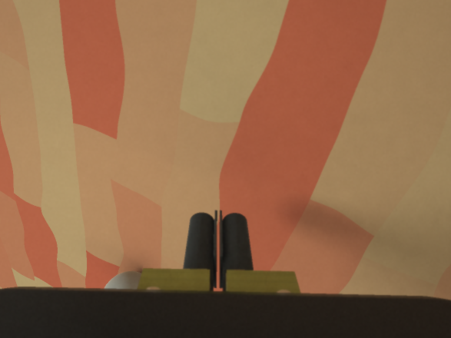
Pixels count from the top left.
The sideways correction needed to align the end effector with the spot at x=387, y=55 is 2.3 inches to the right.
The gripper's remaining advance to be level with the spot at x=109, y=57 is 2.0 inches.
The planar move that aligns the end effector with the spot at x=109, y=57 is 2.3 inches to the left and 2.6 inches up.
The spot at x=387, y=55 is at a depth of 4.1 inches.
